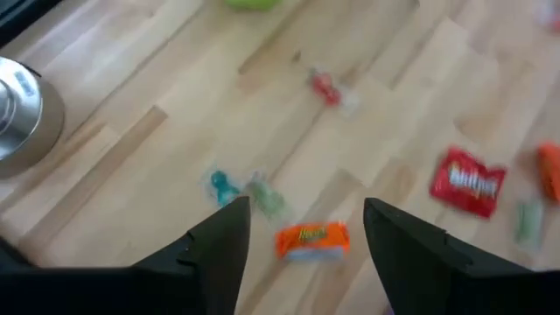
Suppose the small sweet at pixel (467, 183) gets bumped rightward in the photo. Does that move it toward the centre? no
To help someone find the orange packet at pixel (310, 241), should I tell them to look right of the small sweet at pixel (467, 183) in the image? no
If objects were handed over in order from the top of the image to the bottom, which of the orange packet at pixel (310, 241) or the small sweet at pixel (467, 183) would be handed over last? the orange packet
